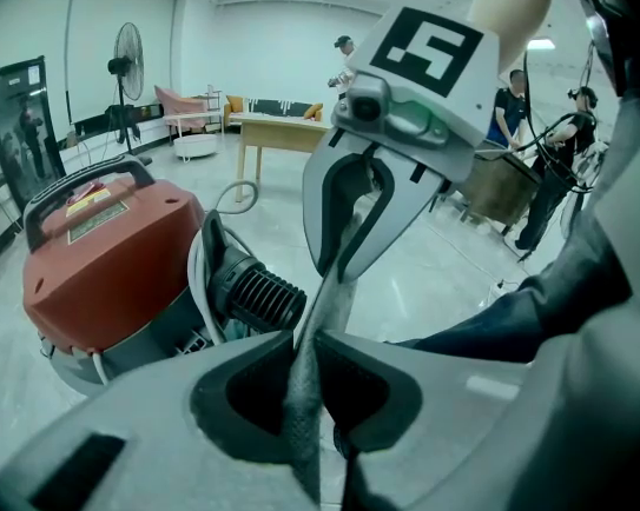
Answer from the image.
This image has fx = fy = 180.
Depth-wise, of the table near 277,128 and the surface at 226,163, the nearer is the table near 277,128.
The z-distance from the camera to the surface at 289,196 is 44.1 in.
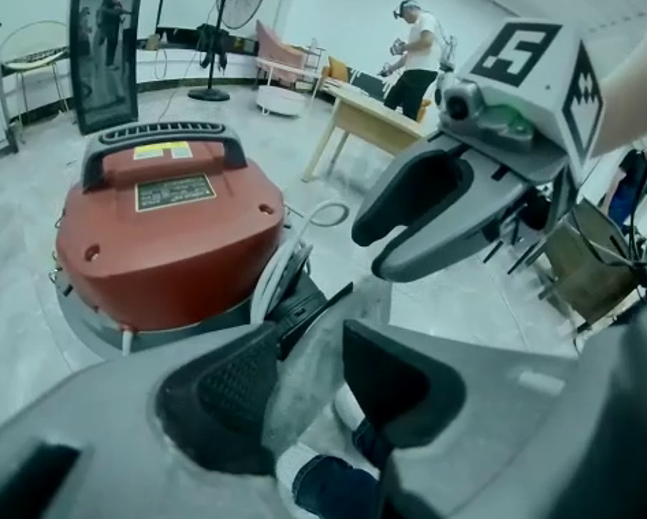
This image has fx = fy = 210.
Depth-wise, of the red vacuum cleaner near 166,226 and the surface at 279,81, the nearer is the red vacuum cleaner near 166,226.
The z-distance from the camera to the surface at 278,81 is 88.2 in.
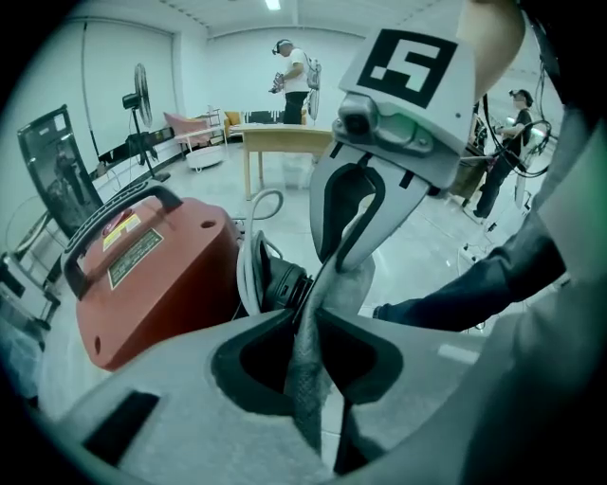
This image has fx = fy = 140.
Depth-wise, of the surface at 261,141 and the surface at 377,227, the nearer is the surface at 377,227.
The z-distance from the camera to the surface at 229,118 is 90.2 in.
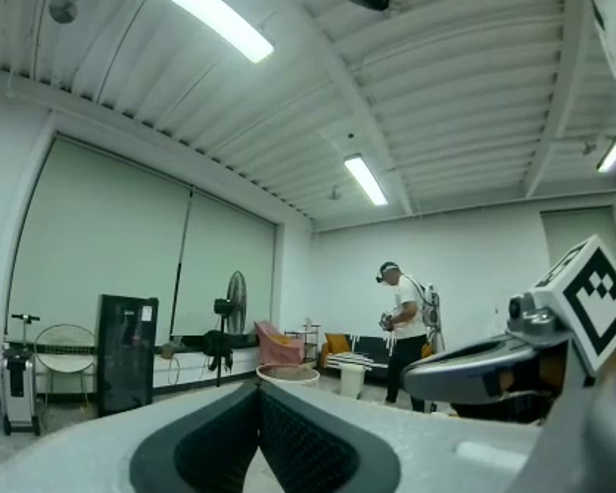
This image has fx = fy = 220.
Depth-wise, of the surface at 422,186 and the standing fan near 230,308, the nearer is the standing fan near 230,308.
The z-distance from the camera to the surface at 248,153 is 108.4 in.
